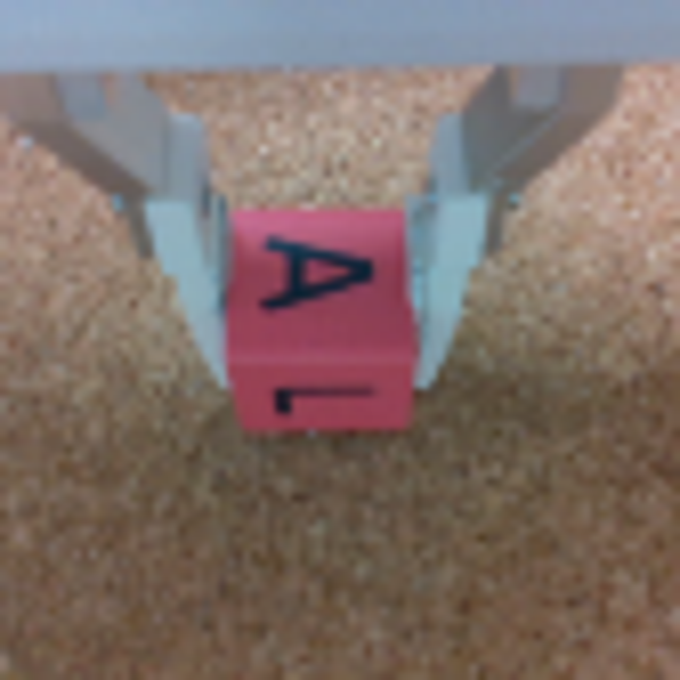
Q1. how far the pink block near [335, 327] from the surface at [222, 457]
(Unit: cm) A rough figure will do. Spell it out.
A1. four centimetres

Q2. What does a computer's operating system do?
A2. It manages the computer's hardware and lets other programs run on it.

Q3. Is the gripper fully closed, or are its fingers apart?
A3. The gripper's fingers are apart, with an object between them.

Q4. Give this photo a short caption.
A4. Lettered pink block between gripper fingers

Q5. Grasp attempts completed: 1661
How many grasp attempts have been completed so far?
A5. 1661 grasp attempts have been completed.

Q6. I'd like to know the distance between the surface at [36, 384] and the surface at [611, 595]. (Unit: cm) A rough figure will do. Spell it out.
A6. thirteen centimetres

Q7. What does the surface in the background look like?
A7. It is a brown, speckled surface that looks like cork.

